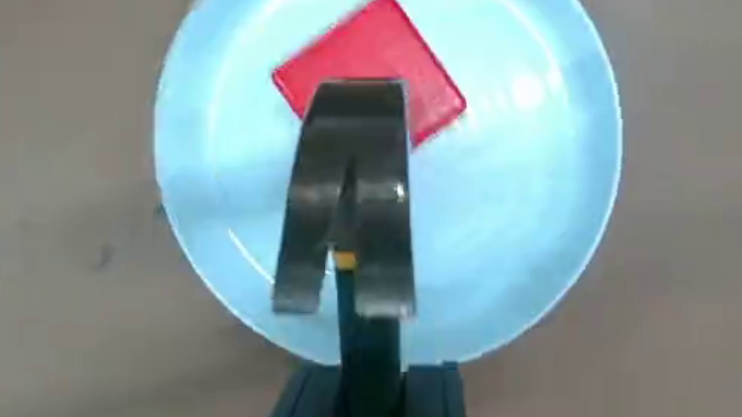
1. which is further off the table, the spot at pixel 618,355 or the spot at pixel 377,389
spot at pixel 377,389
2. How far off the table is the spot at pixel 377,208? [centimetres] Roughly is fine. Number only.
15
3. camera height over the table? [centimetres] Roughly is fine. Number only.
25
